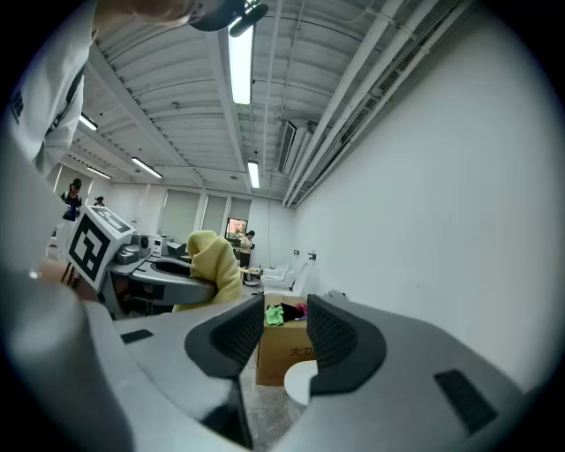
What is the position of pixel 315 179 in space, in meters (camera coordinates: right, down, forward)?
(0.647, -1.014, 2.636)

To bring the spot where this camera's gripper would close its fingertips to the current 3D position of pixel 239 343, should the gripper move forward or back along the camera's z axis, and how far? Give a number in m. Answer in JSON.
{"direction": "back", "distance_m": 0.037}

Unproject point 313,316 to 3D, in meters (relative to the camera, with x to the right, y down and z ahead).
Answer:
(0.024, 0.071, 0.095)

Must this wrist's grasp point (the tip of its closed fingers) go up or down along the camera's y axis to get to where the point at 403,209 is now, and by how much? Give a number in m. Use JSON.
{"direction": "up", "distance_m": 0.188}

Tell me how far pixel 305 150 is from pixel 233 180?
274.6cm

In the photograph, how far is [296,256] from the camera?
3.51 m

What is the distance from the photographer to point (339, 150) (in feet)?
5.50

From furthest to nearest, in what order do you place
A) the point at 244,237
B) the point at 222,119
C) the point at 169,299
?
the point at 244,237
the point at 222,119
the point at 169,299

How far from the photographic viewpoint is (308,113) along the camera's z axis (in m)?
1.45

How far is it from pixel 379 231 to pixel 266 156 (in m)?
2.47

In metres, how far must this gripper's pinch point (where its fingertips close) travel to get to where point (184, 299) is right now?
0.11

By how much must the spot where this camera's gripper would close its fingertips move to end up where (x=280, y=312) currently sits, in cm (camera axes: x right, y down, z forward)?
(-2.5, 59.7, 82.0)

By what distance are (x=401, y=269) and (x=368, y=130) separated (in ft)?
4.85

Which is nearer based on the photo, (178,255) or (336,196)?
(336,196)

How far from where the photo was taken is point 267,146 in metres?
2.26

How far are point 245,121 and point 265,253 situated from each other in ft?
11.73

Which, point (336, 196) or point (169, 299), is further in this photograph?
point (336, 196)

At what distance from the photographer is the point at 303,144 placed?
175.1 centimetres

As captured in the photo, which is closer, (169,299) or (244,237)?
(169,299)

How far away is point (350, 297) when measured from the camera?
3.832 feet

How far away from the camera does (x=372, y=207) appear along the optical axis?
1.11m

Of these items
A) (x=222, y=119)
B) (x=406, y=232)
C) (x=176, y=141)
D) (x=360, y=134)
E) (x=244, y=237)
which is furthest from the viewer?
(x=244, y=237)

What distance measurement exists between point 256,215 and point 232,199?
3.669 ft

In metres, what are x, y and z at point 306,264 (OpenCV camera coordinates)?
(0.347, 0.559, 2.017)

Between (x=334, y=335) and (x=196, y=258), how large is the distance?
0.547 feet

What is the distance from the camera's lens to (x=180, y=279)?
0.13 m

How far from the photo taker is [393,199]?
2.839 ft
